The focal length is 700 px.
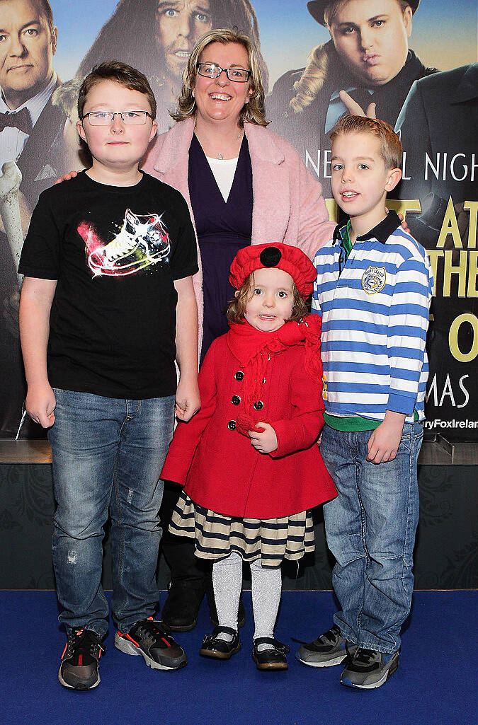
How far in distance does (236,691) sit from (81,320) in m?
1.02

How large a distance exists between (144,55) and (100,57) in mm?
170

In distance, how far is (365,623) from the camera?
1884mm

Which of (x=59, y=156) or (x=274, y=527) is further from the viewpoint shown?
(x=59, y=156)

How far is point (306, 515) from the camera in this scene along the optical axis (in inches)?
73.7

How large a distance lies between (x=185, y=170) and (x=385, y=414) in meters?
0.96

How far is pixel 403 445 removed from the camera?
178cm

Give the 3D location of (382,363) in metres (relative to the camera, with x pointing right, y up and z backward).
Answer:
(0.36, 0.00, -1.74)

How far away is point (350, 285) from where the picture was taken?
1775 mm

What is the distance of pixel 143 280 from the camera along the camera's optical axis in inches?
70.3

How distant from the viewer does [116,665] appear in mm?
1902

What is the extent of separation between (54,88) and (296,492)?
1838 millimetres

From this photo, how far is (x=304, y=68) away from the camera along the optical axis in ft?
8.96

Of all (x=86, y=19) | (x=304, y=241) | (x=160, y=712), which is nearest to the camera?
(x=160, y=712)

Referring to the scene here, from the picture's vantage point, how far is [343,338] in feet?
5.85

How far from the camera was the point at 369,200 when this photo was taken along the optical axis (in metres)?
1.75

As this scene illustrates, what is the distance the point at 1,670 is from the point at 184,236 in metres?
1.25

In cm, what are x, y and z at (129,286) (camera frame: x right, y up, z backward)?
(-28, 19, -177)

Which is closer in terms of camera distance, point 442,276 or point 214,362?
point 214,362

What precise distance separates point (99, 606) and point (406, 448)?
924 mm

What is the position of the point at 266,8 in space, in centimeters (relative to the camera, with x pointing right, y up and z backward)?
(11, 136, -271)

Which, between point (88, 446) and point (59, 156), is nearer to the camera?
point (88, 446)

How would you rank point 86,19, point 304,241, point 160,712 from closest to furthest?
point 160,712
point 304,241
point 86,19
